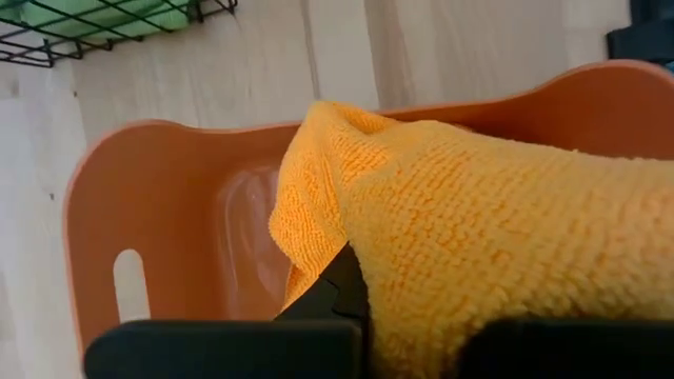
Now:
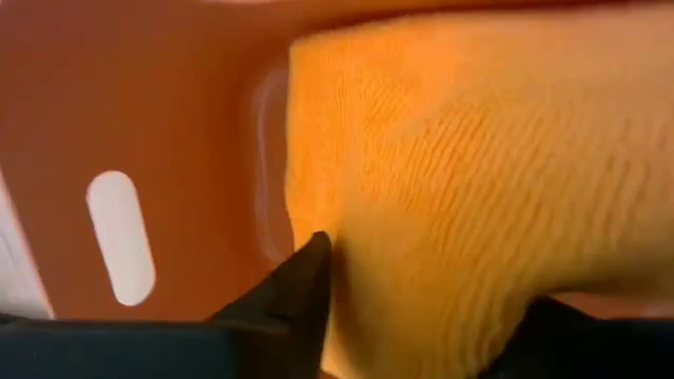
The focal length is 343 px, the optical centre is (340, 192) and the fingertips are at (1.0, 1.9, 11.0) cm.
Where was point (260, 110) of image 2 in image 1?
[226, 205]
